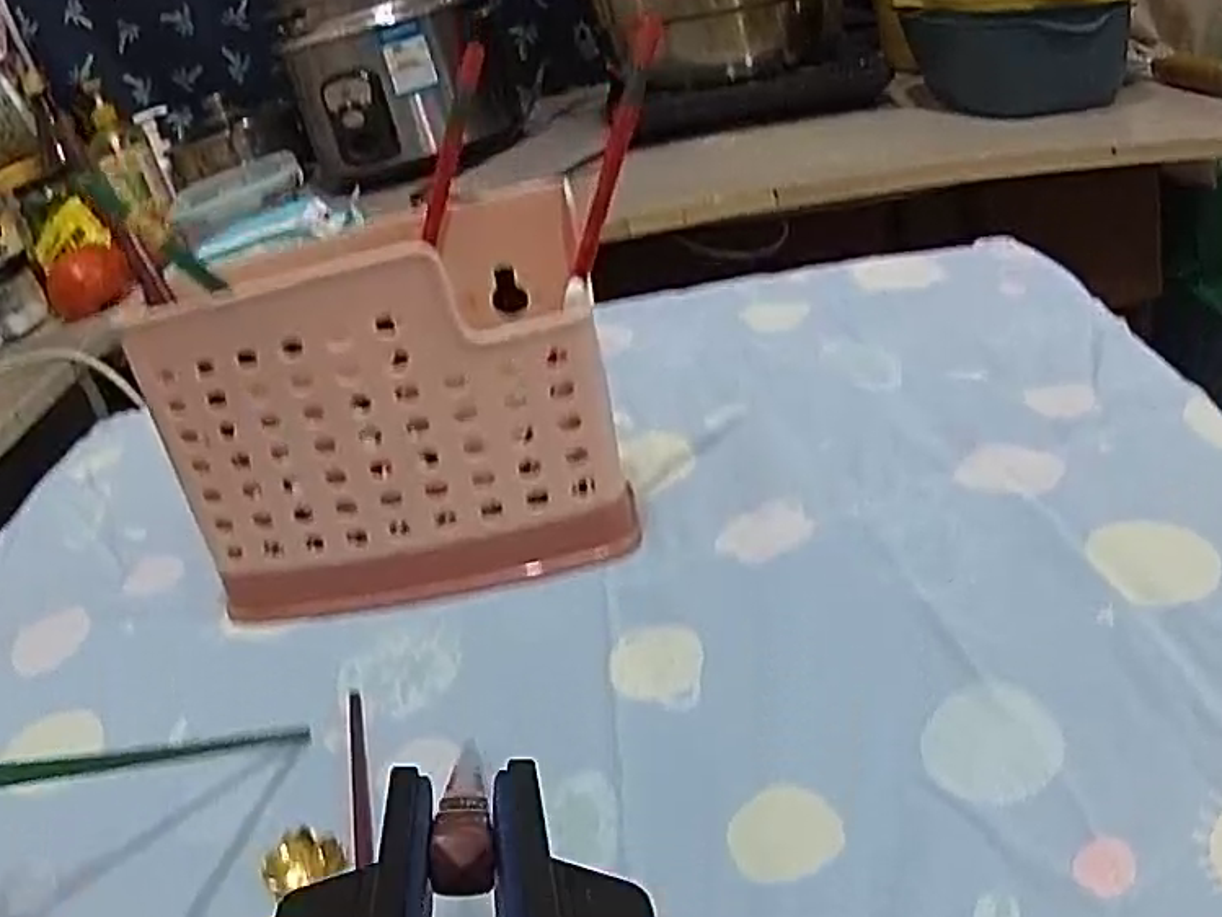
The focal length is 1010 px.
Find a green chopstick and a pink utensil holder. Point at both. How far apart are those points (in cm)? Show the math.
Green chopstick: pixel (211, 746), depth ≈ 37.9 cm
Pink utensil holder: pixel (382, 421), depth ≈ 38.6 cm
Gap across the image ≈ 14.2 cm
Depth gap = 38.6 − 37.9 = 0.7 cm
Straight-line distance = √(gap across the image² + depth gap²) = √(14.2² + 0.7²) = 14.2 cm
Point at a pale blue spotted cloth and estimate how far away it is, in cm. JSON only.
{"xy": [971, 702], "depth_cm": 28.8}
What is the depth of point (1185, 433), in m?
0.361
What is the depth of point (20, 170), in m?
1.199
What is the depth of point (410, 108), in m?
0.991
